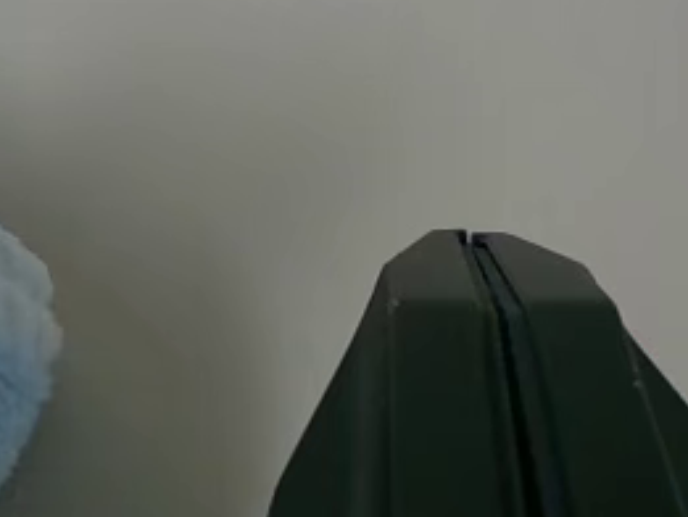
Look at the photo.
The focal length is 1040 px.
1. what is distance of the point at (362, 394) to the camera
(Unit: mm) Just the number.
70
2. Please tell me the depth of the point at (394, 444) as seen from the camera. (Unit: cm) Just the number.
6.5
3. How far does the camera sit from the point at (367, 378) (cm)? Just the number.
7.1
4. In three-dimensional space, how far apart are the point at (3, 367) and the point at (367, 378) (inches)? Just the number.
2.5
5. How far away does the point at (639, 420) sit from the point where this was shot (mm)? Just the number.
66
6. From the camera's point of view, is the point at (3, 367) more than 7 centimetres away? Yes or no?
yes
